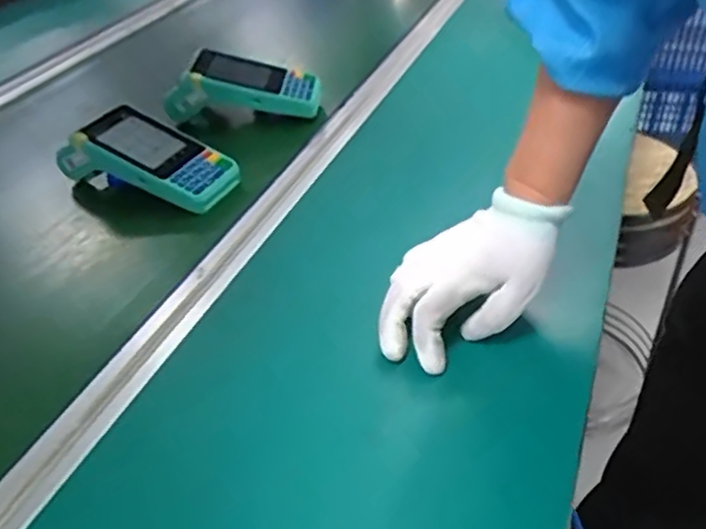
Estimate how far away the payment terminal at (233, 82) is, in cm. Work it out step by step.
Edge pixels: (166, 95), (321, 90)
Actual size ≈ 18.2 cm
Apparent size = √((321 - 166)² + (95 - 90)²) = 155 px
Focal length ≈ 650 px
Distance = focal length · actual size / apparent size = 650 · 18.2 / 155 = 76.3 cm
